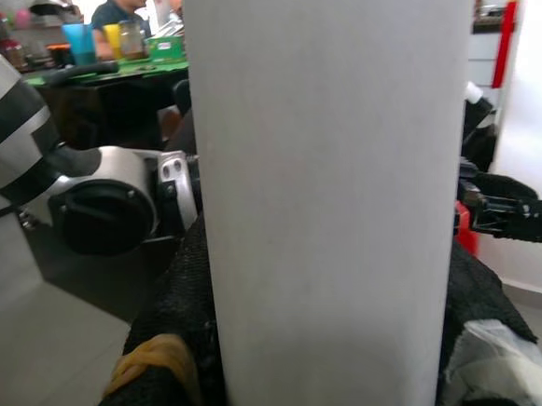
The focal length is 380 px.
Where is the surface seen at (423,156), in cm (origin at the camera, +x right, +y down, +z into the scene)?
(2.2, -0.7, 5.4)

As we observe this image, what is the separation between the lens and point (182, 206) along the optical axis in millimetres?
285

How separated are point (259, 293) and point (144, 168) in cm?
25.3

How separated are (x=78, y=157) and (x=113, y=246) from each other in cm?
6.8

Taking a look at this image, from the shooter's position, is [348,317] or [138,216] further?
[138,216]

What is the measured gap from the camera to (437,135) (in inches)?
2.12

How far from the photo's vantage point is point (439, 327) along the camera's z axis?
6.2cm

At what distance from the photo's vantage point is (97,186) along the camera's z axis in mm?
259

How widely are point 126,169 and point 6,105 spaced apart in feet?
0.265

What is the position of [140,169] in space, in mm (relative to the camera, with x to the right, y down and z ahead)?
(-97, -25, 281)

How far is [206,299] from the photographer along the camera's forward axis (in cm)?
6.5

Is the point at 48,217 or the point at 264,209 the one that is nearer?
the point at 264,209

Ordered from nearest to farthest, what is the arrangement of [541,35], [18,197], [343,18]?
1. [343,18]
2. [18,197]
3. [541,35]

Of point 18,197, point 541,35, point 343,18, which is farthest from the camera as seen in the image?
point 541,35

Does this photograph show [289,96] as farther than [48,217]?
No

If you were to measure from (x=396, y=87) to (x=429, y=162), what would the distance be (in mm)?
12

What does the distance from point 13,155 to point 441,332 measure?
27.4cm

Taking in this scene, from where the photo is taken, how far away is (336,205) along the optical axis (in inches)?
2.08

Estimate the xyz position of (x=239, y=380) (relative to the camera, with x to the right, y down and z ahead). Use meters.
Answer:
(-0.005, 0.029, 0.062)

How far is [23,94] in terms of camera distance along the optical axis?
0.250 meters

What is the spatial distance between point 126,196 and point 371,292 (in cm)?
23.7

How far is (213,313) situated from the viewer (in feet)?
0.212

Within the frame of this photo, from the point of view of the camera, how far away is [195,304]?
2.53 inches
